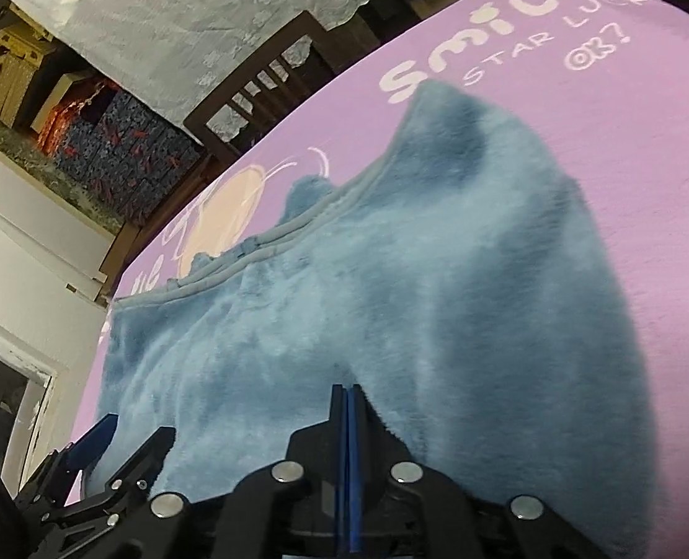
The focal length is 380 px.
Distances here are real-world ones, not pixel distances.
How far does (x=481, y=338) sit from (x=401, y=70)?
318 mm

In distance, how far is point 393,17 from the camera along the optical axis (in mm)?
860

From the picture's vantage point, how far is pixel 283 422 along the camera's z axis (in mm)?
132

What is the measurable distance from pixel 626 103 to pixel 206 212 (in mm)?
463

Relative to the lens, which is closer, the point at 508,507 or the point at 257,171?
the point at 508,507

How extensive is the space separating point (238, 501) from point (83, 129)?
1530 mm

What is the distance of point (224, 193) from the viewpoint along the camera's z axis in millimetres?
459

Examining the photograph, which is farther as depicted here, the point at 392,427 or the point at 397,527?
the point at 392,427

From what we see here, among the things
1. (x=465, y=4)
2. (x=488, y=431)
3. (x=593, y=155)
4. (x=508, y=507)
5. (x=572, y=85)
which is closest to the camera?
(x=508, y=507)

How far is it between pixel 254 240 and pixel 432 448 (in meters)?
0.181

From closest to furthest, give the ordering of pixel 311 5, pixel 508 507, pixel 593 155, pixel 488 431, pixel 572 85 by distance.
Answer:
1. pixel 508 507
2. pixel 488 431
3. pixel 593 155
4. pixel 572 85
5. pixel 311 5

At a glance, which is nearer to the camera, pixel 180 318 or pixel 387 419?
pixel 387 419

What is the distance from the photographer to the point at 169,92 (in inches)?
34.08

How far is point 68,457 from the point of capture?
193mm

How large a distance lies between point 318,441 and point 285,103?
89.1cm

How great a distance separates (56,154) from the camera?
45.44 inches

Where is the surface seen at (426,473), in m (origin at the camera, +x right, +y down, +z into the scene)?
(0.018, 0.043, 0.075)

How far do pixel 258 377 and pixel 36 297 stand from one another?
140.0cm

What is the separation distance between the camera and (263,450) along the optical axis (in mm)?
129

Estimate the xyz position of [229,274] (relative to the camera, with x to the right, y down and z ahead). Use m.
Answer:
(-0.073, -0.004, 0.237)

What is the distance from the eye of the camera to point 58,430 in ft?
3.077

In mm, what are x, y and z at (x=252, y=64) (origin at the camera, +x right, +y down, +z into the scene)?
(-188, -443, 674)

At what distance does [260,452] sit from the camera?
12.9 centimetres
